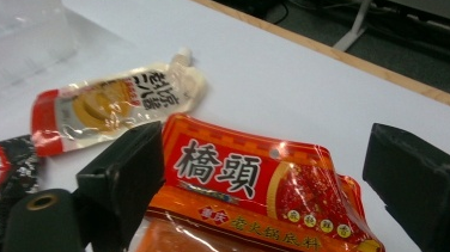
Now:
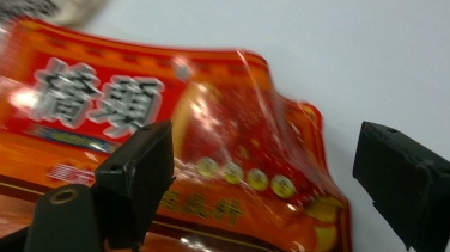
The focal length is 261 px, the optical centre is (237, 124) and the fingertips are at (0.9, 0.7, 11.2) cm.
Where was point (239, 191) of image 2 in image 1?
[316, 232]
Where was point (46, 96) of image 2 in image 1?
[188, 163]
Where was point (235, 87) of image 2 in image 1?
[310, 167]
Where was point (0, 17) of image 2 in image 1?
[146, 105]
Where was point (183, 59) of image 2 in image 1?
[276, 146]
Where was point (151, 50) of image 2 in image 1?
[254, 138]
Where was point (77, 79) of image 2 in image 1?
[206, 153]
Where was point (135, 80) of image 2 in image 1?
[244, 157]
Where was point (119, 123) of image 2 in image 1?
[234, 183]
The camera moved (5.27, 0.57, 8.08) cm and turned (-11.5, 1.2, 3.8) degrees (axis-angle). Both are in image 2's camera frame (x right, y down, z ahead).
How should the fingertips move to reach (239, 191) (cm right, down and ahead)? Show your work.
In image 1: (316, 232)
Lens distortion: small
Corrected for the turn = (316, 232) rotated by (11.5, -1.2, -3.8) degrees = (311, 169)
Disparity in x = 311 − 239 = 72 px
Pixels from centre = 311 − 237 = 74 px
Depth = (focal length × move right − pixels from centre × move ahead) / disparity = (261 × 5.27 − 74 × 8.08) / 72 = (1375.47 − 597.92) / 72 = 777.55 / 72 = 10.8 cm
Right of the camera = (x − centre x) × depth / focal length = (239 − 237) × 10.8 / 261 = 0.1 cm
Down from the camera = (y − centre y) × depth / focal length = (191 − 124) × 10.8 / 261 = 2.8 cm
From the fingertips = (right, down, depth) − fingertips = (0.1, 2.8, 10.8) − (0.9, 0.7, 11.2) = (-0.8, 2.1, -0.4) cm
Between the fingers? no
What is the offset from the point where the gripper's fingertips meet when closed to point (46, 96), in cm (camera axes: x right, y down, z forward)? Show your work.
In image 1: (188, 163)
Lens distortion: small
Corrected for the turn = (188, 163) rotated by (11.5, -1.2, -3.8) degrees = (184, 114)
Disparity in x = 184 − 46 = 138 px
Pixels from centre = 184 − 237 = -53 px
Depth = (focal length × move right − pixels from centre × move ahead) / disparity = (261 × 5.27 − (-53) × 8.08) / 138 = (1375.47 − (-428.24)) / 138 = 1803.71 / 138 = 13.1 cm
Right of the camera = (x − centre x) × depth / focal length = (46 − 237) × 13.1 / 261 = -9.6 cm
Down from the camera = (y − centre y) × depth / focal length = (96 − 124) × 13.1 / 261 = -1.4 cm
From the fingertips = (right, down, depth) − fingertips = (-9.6, -1.4, 13.1) − (0.9, 0.7, 11.2) = (-10.5, -2.1, 1.9) cm
Between the fingers? no
